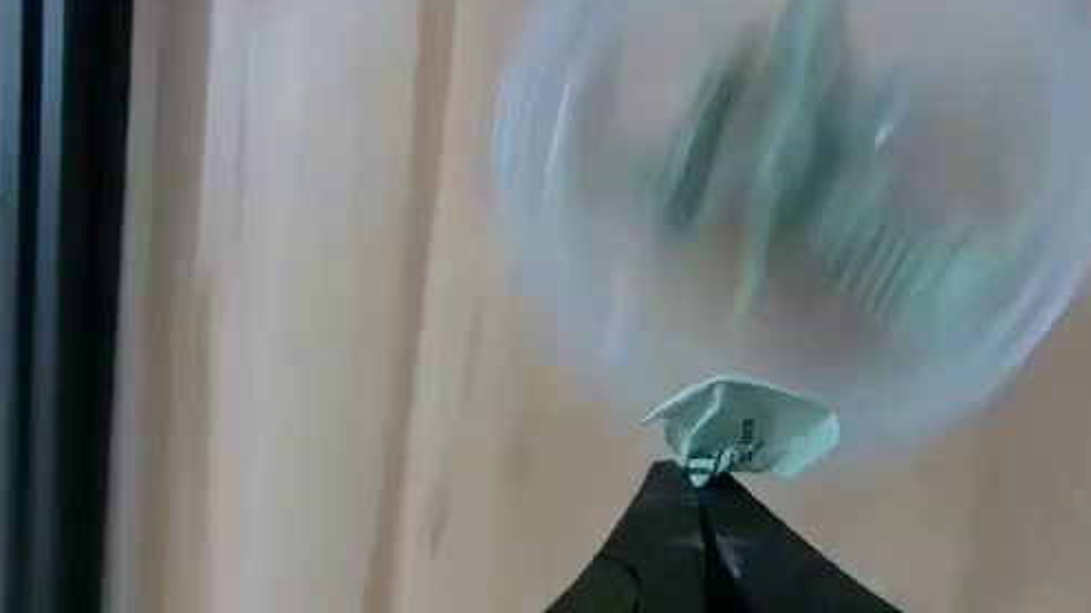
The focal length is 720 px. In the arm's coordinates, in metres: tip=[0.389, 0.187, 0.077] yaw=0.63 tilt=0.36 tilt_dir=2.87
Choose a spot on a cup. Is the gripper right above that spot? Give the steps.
Cup: pixel (805, 199)
Where the gripper would land: (742, 433)
Offset right in the image ≈ 0.015 m
Offset up in the image ≈ 0.058 m
Image right, in the arm's axes = (cos(yaw), sin(yaw)) = (cos(0.63), sin(0.63)) = (0.808, 0.589)
Image up, in the arm's axes = (-sin(yaw), cos(yaw)) = (-0.589, 0.808)
Move = offset right · image right + offset up · image up = 0.015 · (0.808, 0.589) + 0.058 · (-0.589, 0.808) = (-0.022, 0.056) m
Goal = tip + move = (0.389, 0.187) + (-0.022, 0.056) = (0.367, 0.243) m
Length of the move = √((-0.022)² + 0.056²) = 0.060 m
Lined up (within 0.02 m)? 0.060 ≥ 0.02, so no
